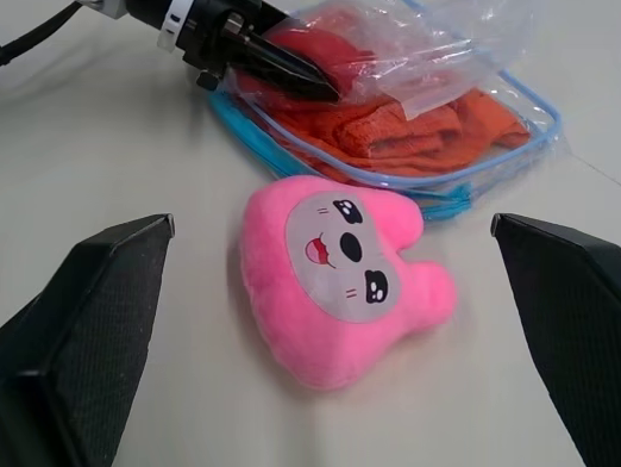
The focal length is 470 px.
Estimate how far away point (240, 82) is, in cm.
30.5
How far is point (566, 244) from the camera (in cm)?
7.6
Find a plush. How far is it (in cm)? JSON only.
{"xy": [336, 294], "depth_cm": 19.6}
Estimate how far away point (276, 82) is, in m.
0.291
